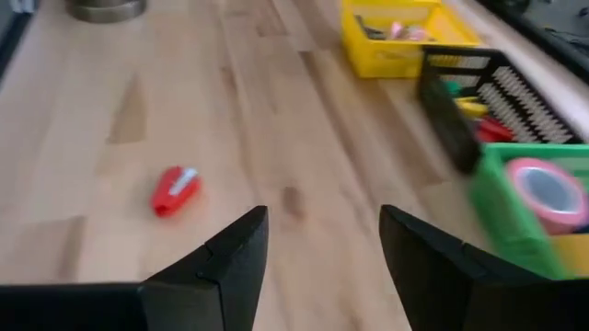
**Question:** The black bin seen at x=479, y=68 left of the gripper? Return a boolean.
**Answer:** False

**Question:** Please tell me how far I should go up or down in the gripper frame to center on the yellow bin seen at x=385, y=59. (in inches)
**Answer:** Up: 2.0 in

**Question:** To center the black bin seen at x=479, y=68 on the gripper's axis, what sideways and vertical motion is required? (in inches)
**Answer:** Right: 8.3 in, then up: 1.6 in

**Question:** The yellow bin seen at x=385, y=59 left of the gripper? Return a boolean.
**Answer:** False

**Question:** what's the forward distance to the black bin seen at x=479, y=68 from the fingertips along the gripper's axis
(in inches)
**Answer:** 11.2 in

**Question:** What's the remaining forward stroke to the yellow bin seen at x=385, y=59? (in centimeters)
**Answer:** 27.5 cm

